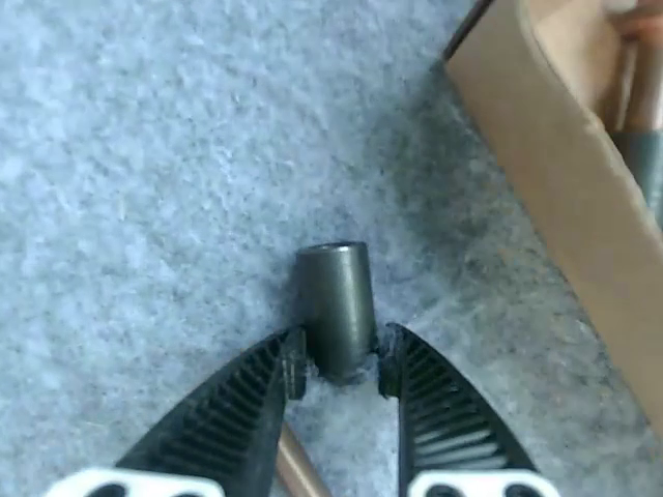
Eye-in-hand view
[request] Estimate the real-world distance between the surface at (60, 178) and the surface at (170, 224). (Unit: inches)
[reply] 1.2 inches.
[request] If you measured straight from the surface at (205, 196) to the surface at (348, 334) with a ruler, what would you get in inches?
[reply] 2.0 inches.
[request] What depth would a depth sensor at the camera report for the surface at (49, 83) in inches?
[reply] 4.6 inches.
[request] How far into the scene is the surface at (205, 196), counting from the camera in inches?
[reply] 4.7 inches.
